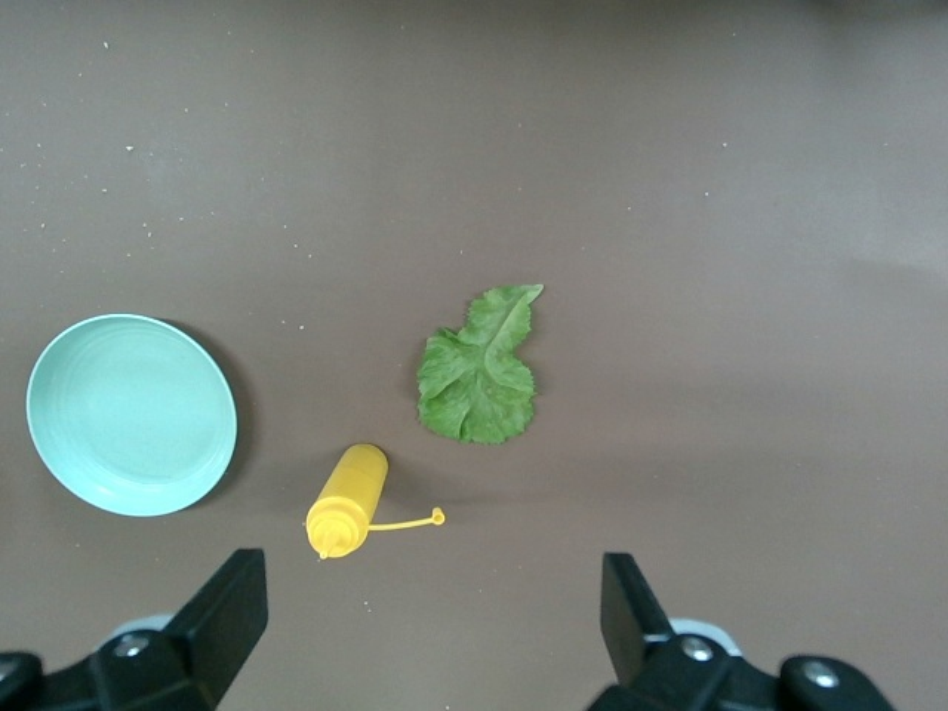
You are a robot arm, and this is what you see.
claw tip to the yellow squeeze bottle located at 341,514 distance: 11 inches
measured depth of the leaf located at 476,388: 22 inches
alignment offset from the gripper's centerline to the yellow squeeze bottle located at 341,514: left: 3 inches, down: 3 inches
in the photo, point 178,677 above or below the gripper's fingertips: below
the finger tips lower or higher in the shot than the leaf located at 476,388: lower
